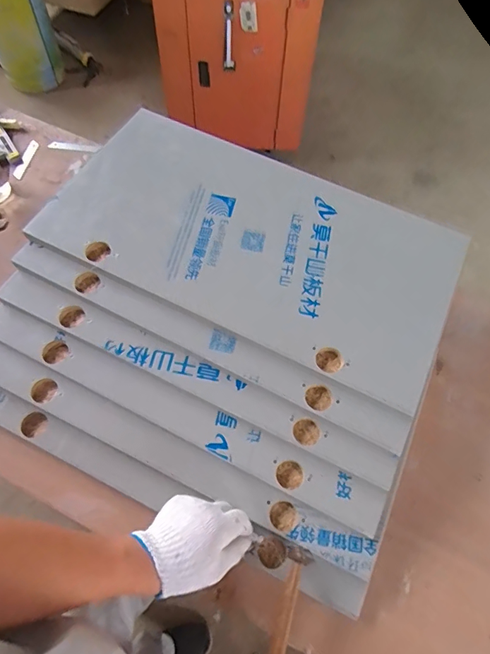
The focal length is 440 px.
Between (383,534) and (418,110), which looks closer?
(383,534)

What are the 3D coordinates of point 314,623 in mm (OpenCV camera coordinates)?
(83, 356, 526)

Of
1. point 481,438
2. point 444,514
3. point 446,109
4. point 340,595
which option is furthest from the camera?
point 446,109

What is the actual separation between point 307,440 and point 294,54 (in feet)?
5.011

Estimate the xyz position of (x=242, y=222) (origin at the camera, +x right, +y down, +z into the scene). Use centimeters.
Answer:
(-0.4, -16.0, 67.6)

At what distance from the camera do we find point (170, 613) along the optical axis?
112.0 centimetres

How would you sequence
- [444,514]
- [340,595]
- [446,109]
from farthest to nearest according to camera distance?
[446,109] → [444,514] → [340,595]

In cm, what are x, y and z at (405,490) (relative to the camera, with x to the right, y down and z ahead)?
(21.7, 22.1, 59.4)

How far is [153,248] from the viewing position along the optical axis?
0.649 metres

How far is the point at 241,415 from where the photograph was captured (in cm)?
58.6

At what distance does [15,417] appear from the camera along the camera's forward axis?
2.040 feet

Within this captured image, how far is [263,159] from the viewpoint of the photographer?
750 mm

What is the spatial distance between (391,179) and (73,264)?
5.528ft

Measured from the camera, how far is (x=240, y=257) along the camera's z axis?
647 mm

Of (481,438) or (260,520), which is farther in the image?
(481,438)

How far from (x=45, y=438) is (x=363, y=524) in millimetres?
440

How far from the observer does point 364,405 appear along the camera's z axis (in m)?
0.561

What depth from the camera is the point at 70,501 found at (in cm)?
59.2

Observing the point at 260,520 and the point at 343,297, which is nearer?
the point at 260,520

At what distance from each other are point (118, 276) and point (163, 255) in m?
0.072

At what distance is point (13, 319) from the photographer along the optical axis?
65.3 centimetres

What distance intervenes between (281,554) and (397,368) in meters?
0.280

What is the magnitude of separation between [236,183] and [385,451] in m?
0.463
